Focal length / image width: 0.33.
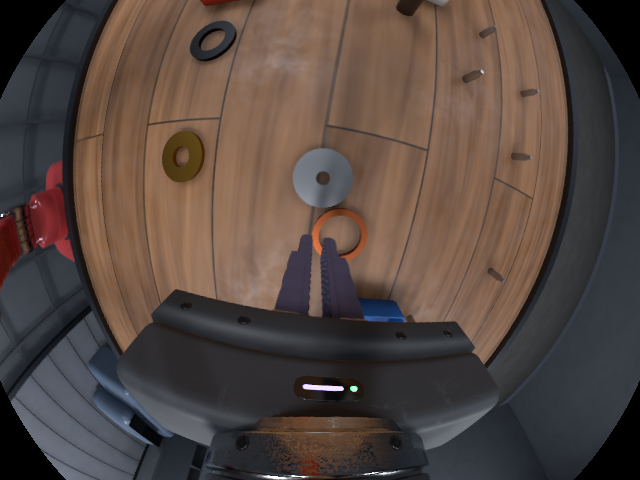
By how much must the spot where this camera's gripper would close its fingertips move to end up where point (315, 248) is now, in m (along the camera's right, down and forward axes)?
(-0.002, 0.003, 0.049)

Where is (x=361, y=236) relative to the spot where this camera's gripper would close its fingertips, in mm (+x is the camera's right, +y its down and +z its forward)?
(54, -12, 45)

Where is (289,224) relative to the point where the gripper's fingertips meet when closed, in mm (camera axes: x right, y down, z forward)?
(-34, -26, 47)

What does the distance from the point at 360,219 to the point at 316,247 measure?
2.48 inches

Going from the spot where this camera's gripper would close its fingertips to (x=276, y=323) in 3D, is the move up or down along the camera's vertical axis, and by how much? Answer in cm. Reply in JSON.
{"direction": "down", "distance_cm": 2.2}

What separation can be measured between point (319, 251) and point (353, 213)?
62 mm

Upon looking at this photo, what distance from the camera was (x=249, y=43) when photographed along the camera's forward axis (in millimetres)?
173

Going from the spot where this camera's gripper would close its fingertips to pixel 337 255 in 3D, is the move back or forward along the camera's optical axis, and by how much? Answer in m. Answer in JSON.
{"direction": "back", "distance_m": 0.043}

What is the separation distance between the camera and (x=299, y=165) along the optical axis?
0.224 meters

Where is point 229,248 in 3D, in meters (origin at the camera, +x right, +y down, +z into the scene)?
(-0.122, 0.011, 0.265)

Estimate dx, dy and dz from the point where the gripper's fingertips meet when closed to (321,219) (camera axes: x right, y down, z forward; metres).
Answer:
(0.005, -0.031, 0.037)

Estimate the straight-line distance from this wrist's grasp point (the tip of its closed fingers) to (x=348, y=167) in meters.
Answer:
0.097

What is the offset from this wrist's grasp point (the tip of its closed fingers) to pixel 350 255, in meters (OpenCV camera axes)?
(0.041, 0.012, 0.053)

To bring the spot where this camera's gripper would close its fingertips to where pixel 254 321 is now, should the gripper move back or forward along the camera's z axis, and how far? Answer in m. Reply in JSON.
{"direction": "back", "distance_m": 0.140}

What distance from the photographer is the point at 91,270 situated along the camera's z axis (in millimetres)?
281

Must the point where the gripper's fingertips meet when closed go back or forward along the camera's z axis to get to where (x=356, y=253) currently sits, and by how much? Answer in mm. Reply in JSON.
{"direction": "forward", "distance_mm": 52}

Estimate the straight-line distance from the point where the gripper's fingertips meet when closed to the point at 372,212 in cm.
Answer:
9.0

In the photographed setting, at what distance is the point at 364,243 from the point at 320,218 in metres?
0.063

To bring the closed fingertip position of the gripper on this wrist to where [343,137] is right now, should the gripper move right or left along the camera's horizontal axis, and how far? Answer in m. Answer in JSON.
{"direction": "right", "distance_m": 0.030}

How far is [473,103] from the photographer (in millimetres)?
197
